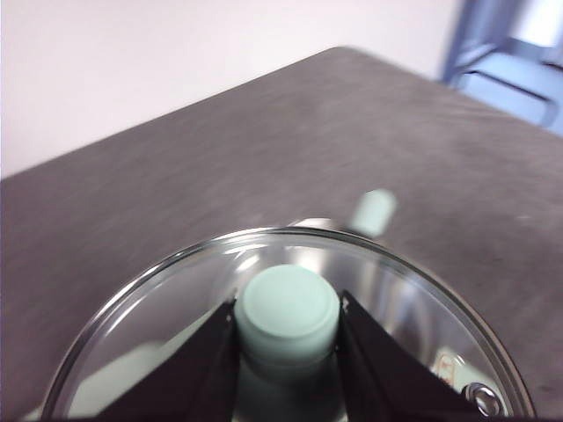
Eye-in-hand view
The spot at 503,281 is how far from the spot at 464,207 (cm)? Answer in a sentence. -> Measured in 3D, the distance from the spot at 464,207 to the spot at 503,281 is 12.8 centimeters.
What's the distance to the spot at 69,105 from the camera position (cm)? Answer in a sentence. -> The spot at 69,105 is at a depth of 56.1 centimeters.
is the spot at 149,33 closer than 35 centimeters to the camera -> No.
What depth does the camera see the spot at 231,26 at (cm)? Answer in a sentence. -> In camera coordinates, the spot at 231,26 has a depth of 69.9 centimeters.
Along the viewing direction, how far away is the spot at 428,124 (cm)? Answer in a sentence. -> The distance from the camera to the spot at 428,124 is 73.4 centimeters.
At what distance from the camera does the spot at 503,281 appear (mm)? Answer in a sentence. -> Along the camera's viewing axis, the spot at 503,281 is 488 millimeters out.
